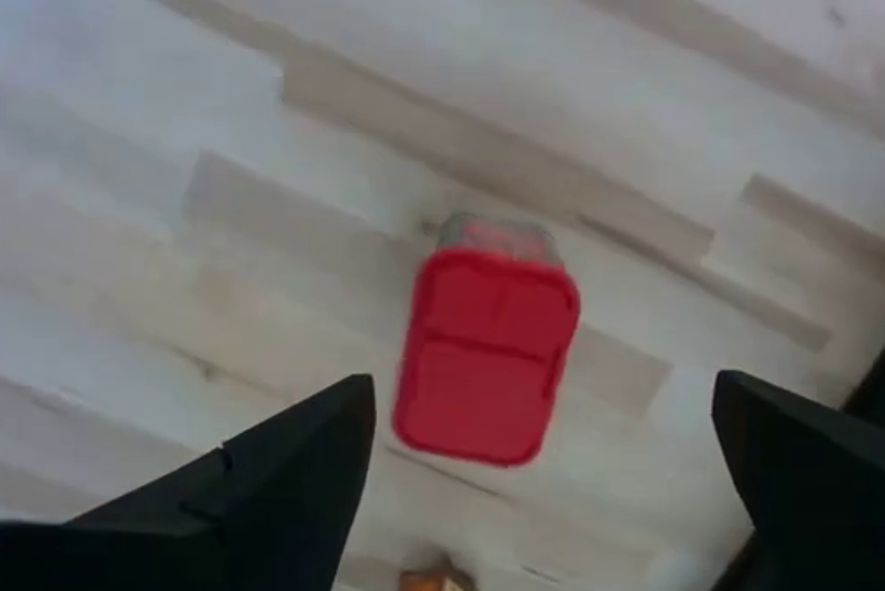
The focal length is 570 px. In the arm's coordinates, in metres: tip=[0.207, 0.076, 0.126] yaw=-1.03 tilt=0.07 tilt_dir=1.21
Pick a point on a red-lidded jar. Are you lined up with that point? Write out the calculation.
Red-lidded jar: at (486, 355)
Going straight down, the gripper lands at: (550, 312)
Offset right in the picture ≈ -0.019 m
Offset up in the picture ≈ -0.013 m
Picture right, in the arm's axes = (cos(yaw), sin(yaw)) = (cos(-1.03), sin(-1.03)) = (0.515, -0.857)
Picture up, in the arm's axes = (-sin(yaw), cos(yaw)) = (0.857, 0.515)
Move = offset right × picture right + offset up × picture up = -0.019 × (0.515, -0.857) + (-0.013) × (0.857, 0.515) = (-0.021, 0.010) m
Target = tip + move = (0.207, 0.076) + (-0.021, 0.010) = (0.186, 0.086) m
Length of the move = √((-0.021)² + 0.010²) = 0.023 m
Lined up (within 0.02 m)? 0.023 ≥ 0.02, so no
